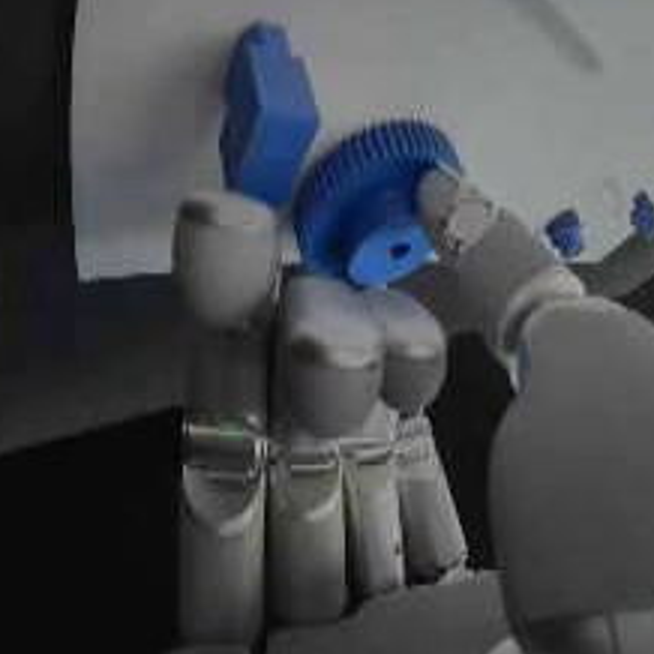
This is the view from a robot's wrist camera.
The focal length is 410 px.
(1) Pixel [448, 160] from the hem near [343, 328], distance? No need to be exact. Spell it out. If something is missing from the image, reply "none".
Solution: none
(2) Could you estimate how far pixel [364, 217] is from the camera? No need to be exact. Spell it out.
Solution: five inches
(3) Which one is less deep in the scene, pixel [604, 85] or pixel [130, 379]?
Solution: pixel [604, 85]
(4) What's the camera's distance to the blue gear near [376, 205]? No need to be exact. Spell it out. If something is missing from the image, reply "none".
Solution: five inches
